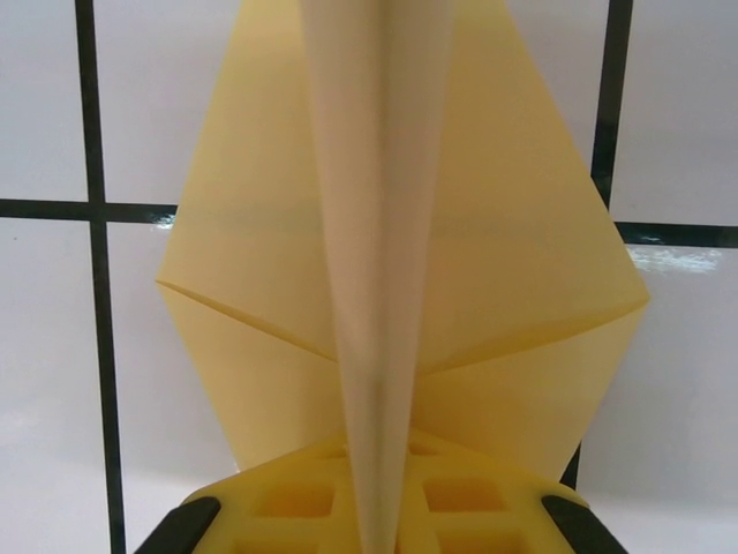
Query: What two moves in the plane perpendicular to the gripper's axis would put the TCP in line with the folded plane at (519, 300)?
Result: 2.6 centimeters to the right and 3.1 centimeters up
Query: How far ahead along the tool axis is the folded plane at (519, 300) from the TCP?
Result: 0.7 centimeters
